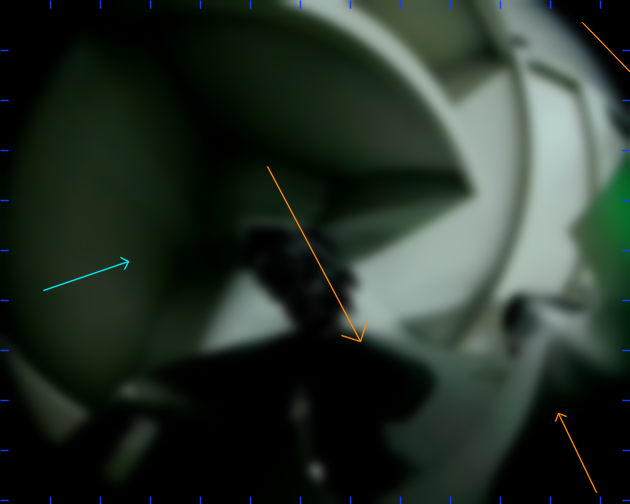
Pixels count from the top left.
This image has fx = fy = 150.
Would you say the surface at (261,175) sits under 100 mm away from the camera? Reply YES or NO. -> NO.
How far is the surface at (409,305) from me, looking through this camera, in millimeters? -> Around 178 mm.
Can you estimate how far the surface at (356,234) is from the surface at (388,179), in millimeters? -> Around 115 mm.
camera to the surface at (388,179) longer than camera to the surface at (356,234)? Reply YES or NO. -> NO.
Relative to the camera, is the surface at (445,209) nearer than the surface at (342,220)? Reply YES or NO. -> YES.
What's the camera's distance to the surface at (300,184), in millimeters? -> Around 359 mm.
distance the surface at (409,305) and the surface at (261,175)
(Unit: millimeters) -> Around 384 mm.
